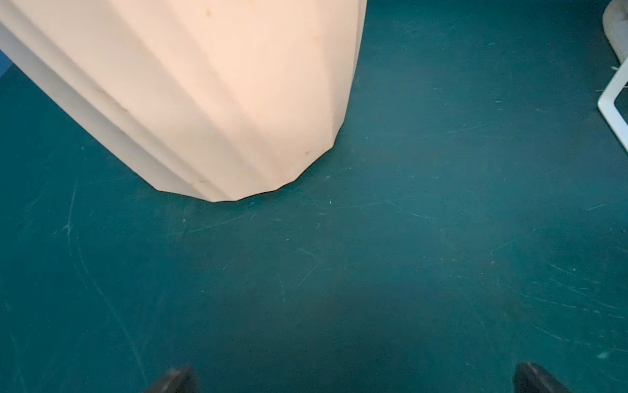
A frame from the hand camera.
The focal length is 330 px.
[INFO] the point at <390, 248> distance from lens (cm): 17.0
[INFO] closer to camera (the point at <323, 10> vs the point at <610, 318>): point at <323, 10>
[INFO] nearest to cam (the point at <449, 357>|the point at <392, 228>): point at <449, 357>
[INFO] the point at <574, 183> z-depth (cm): 18.2
[INFO] distance the point at <449, 357> to the point at <574, 183> (cm): 12.8
[INFO] real distance the point at <390, 248> to the point at <617, 173> (cm): 15.2
[INFO] the point at <610, 318> → the point at <323, 10> length (cm): 18.0
[INFO] the point at <617, 173> depth (from camera) (cm): 18.2
